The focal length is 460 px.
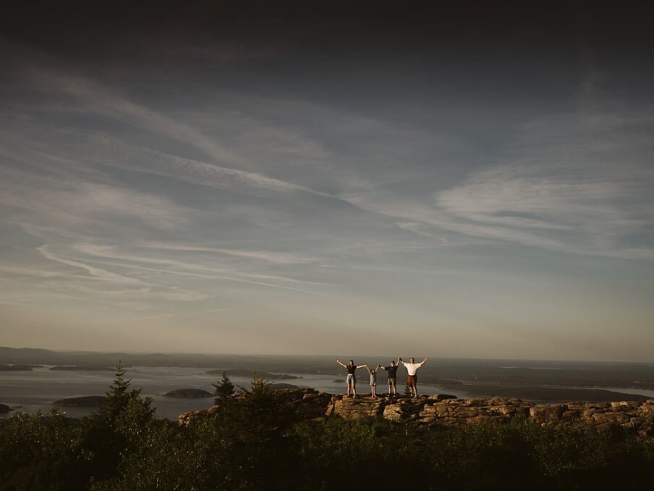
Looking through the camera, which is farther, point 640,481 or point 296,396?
point 296,396

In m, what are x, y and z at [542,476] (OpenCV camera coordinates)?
(17.65, 19.06, 38.30)

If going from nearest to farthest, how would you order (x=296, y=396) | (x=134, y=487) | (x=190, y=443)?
1. (x=134, y=487)
2. (x=190, y=443)
3. (x=296, y=396)

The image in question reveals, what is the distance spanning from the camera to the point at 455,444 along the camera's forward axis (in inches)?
1463

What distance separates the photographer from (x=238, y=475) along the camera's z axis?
29796mm

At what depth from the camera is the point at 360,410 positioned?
44.2 meters

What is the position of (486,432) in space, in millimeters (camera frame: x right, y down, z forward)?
(13620, 16203, 39997)

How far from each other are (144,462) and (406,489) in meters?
18.7

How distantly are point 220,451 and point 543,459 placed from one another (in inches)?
1022

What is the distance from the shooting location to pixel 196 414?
48278 millimetres

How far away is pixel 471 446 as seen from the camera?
3746cm

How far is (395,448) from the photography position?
3779 cm

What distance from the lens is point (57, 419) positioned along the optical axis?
35885mm

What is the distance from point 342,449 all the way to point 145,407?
2244 cm

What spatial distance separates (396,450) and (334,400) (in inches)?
450

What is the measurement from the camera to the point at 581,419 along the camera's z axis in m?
42.8

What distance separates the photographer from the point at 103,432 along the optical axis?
36154 millimetres

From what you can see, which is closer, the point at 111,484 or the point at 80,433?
the point at 111,484

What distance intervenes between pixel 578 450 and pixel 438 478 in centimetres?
1283

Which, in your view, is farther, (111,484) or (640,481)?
(640,481)

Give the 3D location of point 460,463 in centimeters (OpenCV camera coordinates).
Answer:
(1006, 1666, 3525)

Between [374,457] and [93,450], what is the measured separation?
2160 centimetres

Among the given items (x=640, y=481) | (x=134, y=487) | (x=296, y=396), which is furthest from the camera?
(x=296, y=396)
